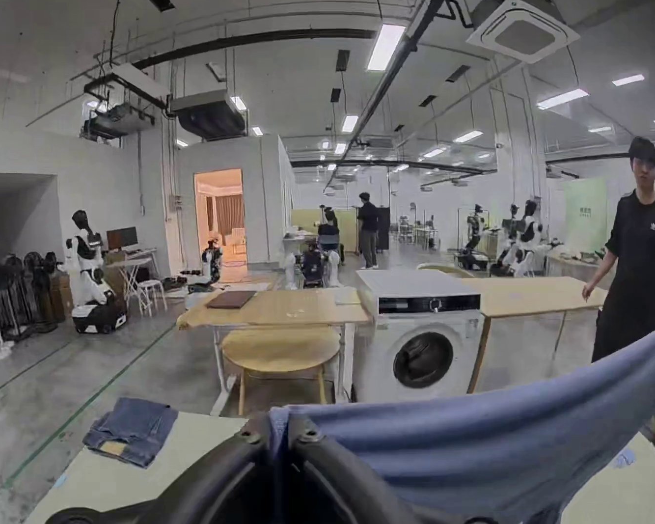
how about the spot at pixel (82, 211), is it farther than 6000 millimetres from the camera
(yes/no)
no
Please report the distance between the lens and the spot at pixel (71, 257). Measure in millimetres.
Approximately 2320 millimetres.
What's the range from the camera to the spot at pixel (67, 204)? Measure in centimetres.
Depth: 308.7 centimetres.
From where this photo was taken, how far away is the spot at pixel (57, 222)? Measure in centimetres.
The depth is 291.8 centimetres.
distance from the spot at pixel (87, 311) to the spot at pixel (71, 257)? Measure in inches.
About 27.0 inches, straight-line.
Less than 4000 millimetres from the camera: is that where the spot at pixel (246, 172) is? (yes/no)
no
